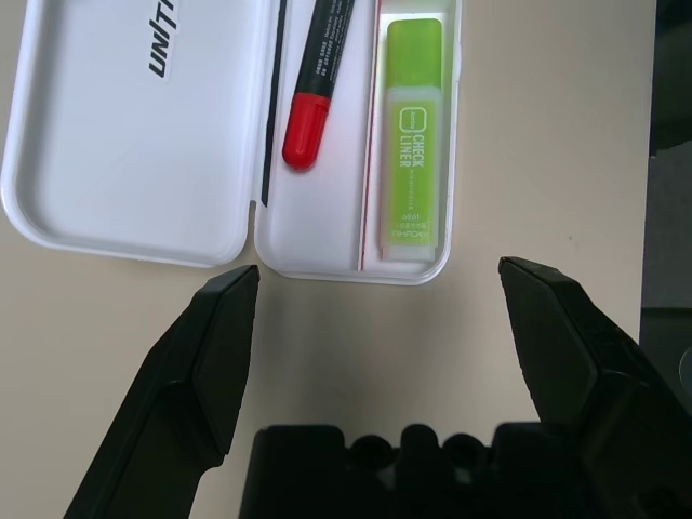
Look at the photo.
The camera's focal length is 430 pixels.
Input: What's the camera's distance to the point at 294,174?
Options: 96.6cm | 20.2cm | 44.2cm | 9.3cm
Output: 20.2cm
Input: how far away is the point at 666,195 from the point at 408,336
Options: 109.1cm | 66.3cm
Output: 66.3cm
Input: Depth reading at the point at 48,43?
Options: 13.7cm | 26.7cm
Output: 13.7cm
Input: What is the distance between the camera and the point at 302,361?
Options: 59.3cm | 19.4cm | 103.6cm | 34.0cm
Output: 19.4cm
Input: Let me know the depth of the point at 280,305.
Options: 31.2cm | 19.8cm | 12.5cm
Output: 19.8cm
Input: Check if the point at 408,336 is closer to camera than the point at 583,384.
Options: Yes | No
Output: No
